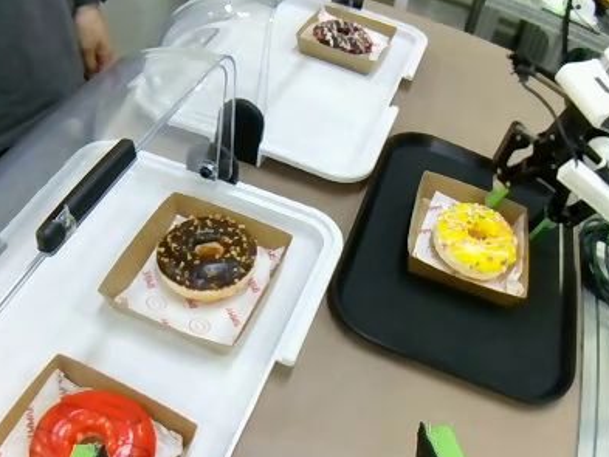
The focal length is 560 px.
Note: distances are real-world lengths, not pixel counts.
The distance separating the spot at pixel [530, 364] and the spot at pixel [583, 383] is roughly 10.1 inches.
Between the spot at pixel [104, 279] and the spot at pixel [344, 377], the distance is 9.0 inches.
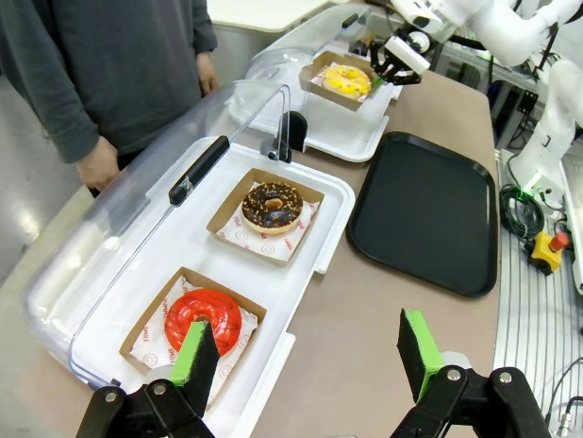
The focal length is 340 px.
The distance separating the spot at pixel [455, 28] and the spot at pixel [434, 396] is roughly 24.1 inches.
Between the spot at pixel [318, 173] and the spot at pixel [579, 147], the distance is 46.2 inches.
